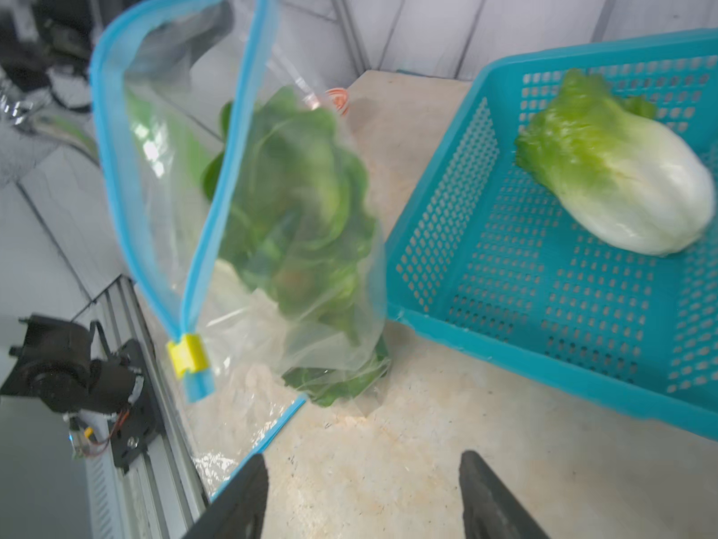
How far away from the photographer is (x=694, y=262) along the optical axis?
24.1 centimetres

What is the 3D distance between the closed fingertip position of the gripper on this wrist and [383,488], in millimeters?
218

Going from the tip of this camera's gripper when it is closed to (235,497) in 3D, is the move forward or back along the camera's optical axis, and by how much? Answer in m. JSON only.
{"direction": "back", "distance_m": 0.021}

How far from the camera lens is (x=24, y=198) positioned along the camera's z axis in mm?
522

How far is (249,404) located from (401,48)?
2.251 feet

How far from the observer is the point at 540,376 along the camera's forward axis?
0.175 m

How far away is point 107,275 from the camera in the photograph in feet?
2.068

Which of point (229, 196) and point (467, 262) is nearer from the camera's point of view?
point (229, 196)

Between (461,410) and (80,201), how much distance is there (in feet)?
2.317

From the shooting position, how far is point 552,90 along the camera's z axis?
339 millimetres

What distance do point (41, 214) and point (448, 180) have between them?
68.2 centimetres

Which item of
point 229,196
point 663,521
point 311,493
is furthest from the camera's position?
point 311,493

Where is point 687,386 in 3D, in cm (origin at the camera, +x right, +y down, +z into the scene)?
(22.4, 7.4, 19.7)

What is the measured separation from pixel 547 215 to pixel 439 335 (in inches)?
8.55

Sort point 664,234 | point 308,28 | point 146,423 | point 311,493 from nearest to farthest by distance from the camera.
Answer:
1. point 664,234
2. point 311,493
3. point 146,423
4. point 308,28

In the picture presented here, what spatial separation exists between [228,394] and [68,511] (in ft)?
0.804

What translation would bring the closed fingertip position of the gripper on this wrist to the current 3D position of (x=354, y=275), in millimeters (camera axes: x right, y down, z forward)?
(-6, -51, 97)

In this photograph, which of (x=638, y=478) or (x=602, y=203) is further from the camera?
(x=602, y=203)

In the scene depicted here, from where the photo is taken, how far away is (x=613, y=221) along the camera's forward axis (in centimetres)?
25.4

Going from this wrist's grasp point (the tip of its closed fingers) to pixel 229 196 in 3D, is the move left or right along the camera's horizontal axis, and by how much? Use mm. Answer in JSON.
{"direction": "left", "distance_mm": 55}

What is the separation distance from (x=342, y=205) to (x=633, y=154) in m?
0.241

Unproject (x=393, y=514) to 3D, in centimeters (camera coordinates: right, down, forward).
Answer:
(3.1, 19.9, 25.2)

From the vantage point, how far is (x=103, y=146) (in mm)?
122

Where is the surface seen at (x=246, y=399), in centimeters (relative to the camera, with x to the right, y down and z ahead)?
(-13.9, 15.2, 37.2)

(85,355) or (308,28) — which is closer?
(85,355)

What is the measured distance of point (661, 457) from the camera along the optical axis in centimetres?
20.5

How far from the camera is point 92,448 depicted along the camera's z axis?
424 mm
